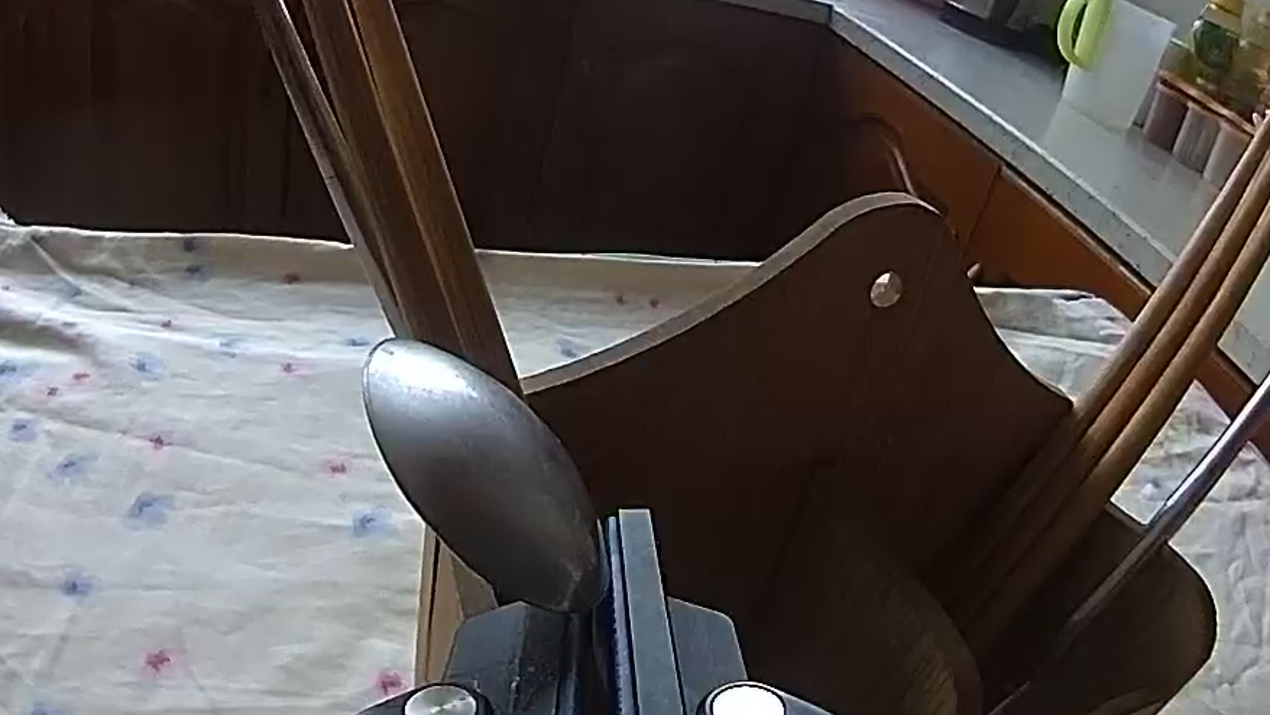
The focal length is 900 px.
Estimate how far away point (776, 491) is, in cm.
15.9
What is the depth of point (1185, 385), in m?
0.160
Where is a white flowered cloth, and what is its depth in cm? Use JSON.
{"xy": [68, 520], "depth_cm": 26.2}
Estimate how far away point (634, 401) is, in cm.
14.4
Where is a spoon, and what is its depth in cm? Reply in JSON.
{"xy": [470, 455], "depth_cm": 9.3}
